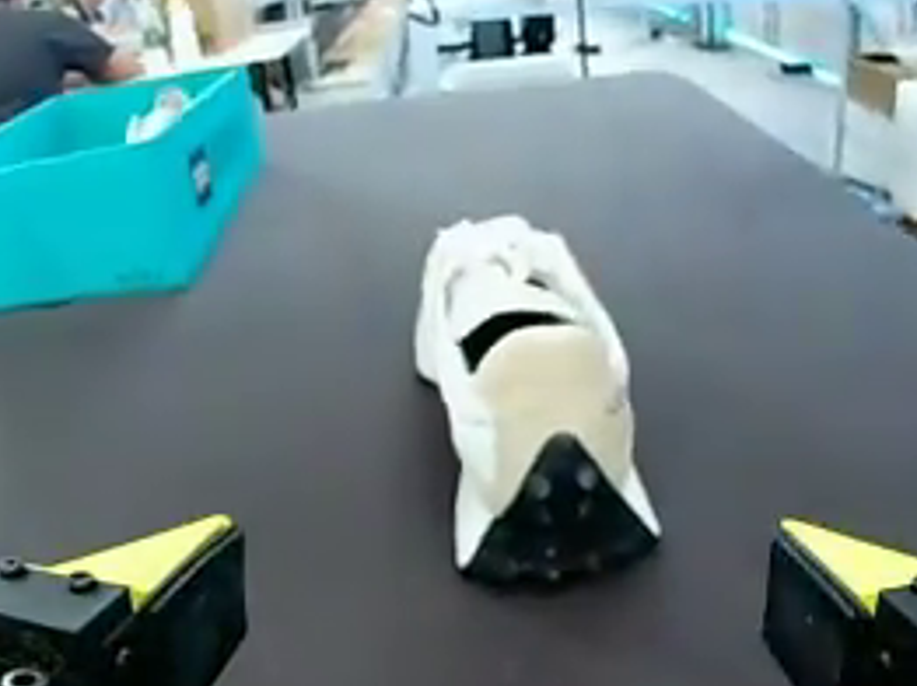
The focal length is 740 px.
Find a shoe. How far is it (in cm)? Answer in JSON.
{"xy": [523, 355], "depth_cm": 28.4}
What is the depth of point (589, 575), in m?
0.315
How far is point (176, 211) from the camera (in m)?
0.608
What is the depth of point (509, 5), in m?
2.352
